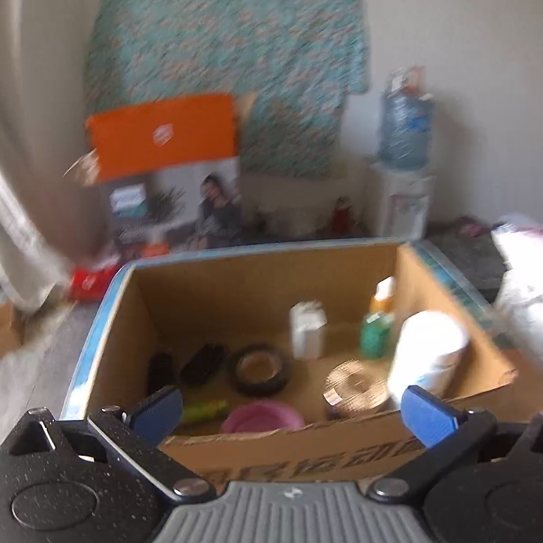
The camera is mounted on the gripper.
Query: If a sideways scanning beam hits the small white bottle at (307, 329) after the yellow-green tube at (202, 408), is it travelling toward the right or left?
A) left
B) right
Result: B)
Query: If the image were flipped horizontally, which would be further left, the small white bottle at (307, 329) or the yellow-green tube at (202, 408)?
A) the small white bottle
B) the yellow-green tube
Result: A)
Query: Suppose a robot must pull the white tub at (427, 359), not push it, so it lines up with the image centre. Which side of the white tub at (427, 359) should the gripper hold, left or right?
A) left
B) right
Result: A)
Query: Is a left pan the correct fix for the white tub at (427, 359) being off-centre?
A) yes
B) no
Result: B)
